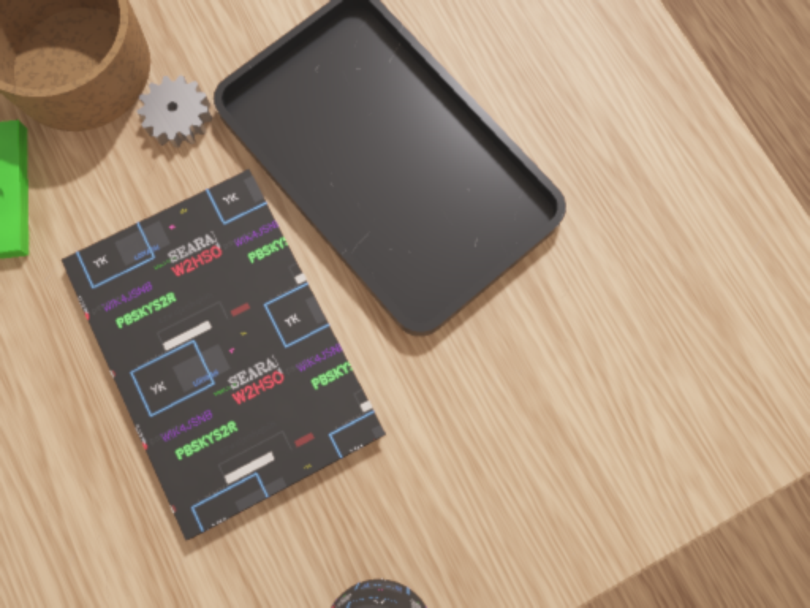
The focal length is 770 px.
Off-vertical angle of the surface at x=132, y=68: 3 degrees
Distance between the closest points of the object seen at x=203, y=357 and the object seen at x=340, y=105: 0.8cm
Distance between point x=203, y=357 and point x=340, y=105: 19.1cm
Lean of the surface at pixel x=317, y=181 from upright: 90 degrees
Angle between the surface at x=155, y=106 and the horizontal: 0 degrees
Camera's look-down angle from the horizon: 77 degrees
